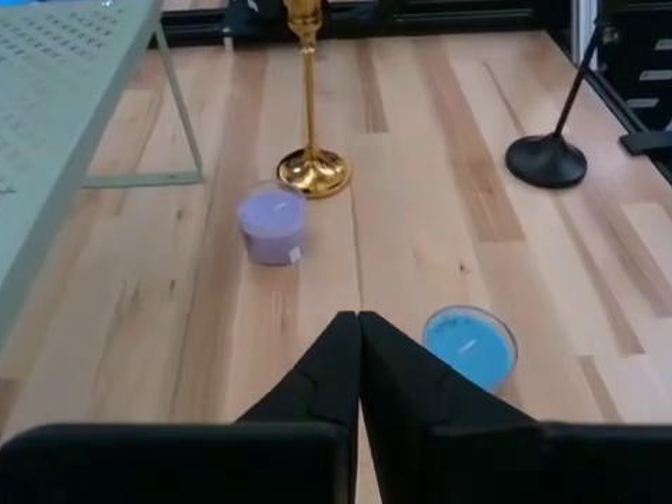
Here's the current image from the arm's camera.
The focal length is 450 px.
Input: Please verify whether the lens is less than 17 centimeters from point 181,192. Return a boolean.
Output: False
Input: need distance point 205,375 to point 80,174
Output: Around 16 centimeters
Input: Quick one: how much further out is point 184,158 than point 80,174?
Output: Around 25 centimeters
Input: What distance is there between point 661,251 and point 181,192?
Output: Around 41 centimeters
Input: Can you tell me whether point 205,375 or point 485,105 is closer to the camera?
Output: Point 205,375
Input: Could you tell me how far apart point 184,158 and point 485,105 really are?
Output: Around 33 centimeters
